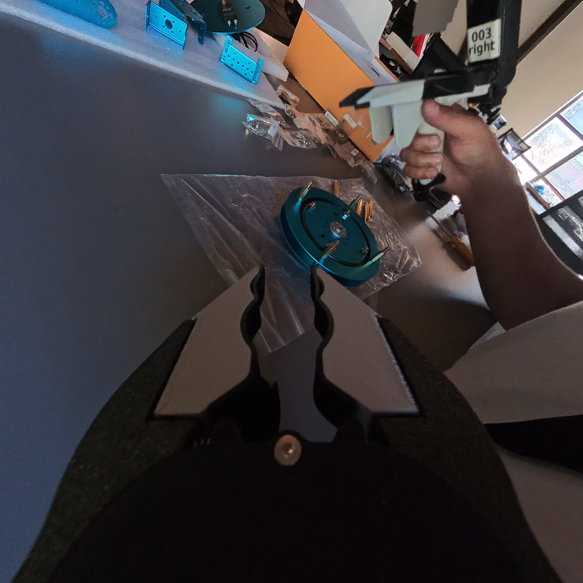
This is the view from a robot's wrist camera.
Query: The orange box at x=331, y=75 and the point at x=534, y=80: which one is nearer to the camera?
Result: the orange box at x=331, y=75
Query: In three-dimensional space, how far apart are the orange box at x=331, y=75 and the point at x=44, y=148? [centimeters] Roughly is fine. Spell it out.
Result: forty-nine centimetres
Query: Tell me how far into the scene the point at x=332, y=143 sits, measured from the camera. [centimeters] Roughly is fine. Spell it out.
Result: forty-two centimetres
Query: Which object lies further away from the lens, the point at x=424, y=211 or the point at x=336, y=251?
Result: the point at x=424, y=211
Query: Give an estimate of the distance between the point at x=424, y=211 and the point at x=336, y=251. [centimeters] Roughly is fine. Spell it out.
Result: thirty-seven centimetres
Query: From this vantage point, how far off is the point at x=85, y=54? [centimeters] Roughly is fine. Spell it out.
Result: twenty-three centimetres
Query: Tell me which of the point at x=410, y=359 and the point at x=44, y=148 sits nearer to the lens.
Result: the point at x=410, y=359
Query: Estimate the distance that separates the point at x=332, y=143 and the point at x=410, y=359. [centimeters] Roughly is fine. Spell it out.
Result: forty-four centimetres
